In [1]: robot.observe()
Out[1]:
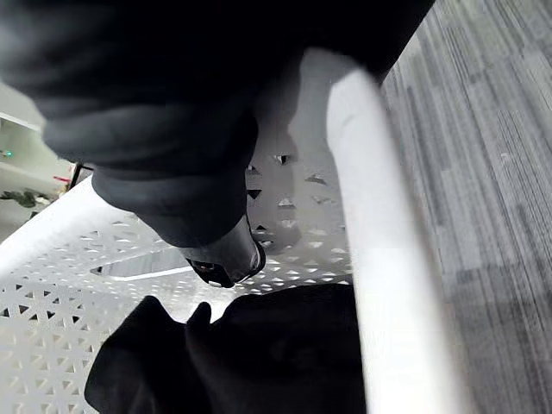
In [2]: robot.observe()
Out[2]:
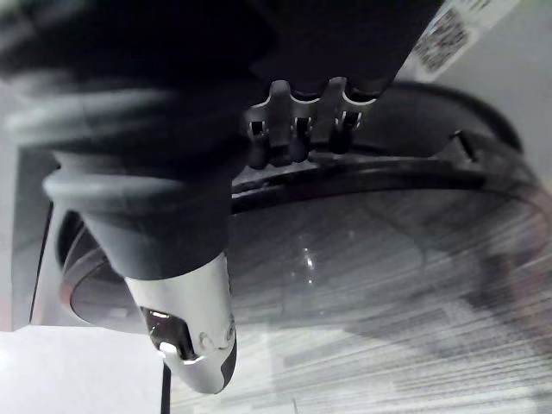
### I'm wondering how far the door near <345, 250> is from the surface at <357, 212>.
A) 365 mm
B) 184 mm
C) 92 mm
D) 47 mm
D

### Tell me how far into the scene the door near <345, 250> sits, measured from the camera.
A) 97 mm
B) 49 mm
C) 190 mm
C

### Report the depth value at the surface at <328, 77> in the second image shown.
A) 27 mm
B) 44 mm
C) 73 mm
C

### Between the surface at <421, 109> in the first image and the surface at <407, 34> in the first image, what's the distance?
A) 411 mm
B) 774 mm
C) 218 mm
B

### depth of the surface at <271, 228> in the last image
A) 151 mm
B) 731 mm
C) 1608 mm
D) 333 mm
A

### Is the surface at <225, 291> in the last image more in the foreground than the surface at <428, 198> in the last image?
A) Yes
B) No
A

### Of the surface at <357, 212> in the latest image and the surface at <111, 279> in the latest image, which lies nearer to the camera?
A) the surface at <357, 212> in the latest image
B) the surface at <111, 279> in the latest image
A

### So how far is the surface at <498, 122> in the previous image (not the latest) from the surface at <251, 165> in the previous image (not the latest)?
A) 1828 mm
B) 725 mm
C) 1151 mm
B

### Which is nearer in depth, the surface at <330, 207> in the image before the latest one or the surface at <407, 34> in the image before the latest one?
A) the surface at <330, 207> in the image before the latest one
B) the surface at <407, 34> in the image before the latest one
B

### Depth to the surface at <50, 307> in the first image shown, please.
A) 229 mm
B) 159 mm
A

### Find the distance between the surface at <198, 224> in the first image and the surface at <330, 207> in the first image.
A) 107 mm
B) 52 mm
B

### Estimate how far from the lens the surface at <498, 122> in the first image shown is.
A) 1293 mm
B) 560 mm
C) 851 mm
B

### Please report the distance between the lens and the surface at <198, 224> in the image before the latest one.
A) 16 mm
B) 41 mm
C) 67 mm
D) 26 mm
C

